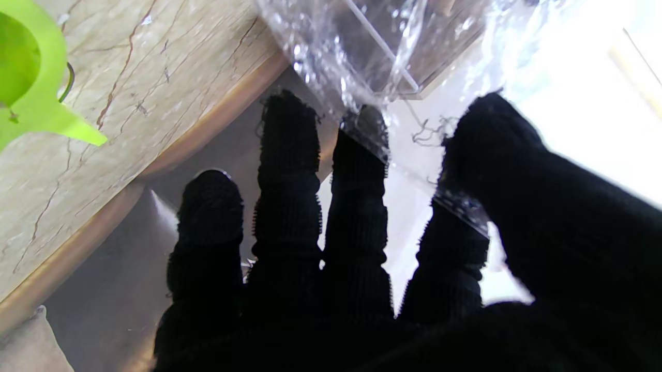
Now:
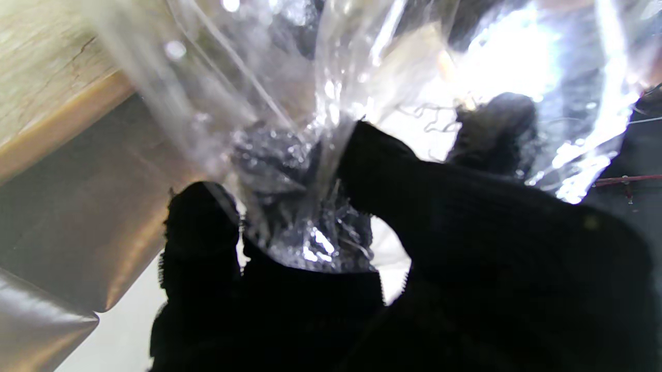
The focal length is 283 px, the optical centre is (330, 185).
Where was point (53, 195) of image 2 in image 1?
[219, 169]
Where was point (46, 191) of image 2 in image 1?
[215, 166]
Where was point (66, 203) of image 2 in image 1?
[228, 175]
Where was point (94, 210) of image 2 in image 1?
[246, 182]
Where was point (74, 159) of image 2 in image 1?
[232, 141]
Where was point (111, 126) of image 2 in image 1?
[256, 114]
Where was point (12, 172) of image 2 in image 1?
[194, 152]
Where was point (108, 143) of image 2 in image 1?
[254, 128]
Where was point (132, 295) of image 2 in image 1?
hidden
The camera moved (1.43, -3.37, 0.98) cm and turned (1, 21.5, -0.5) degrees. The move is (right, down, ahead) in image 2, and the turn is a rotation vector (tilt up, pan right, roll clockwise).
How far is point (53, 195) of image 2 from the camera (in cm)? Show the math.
In image 1: (219, 169)
Lens distortion: small
Without the rotation = (219, 169) rotated by (-1, -21.5, 0.5) degrees = (67, 169)
Disparity in y = 169 - 195 = -26 px
Pixels from centre = 169 - 185 = -16 px
Depth = (focal length * move down - pixels from centre * move ahead) / disparity = (283 * (-3.37) - (-16) * 0.98) / (-26) = (-953.71 - (-15.68)) / (-26) = -938.03 / (-26) = 36.1 cm
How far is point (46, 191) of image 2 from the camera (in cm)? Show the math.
In image 1: (215, 166)
Lens distortion: small
Without the rotation = (215, 166) rotated by (-1, -21.5, 0.5) degrees = (61, 165)
Disparity in y = 165 - 191 = -26 px
Pixels from centre = 165 - 185 = -20 px
Depth = (focal length * move down - pixels from centre * move ahead) / disparity = (283 * (-3.37) - (-20) * 0.98) / (-26) = (-953.71 - (-19.6)) / (-26) = -934.11 / (-26) = 35.9 cm
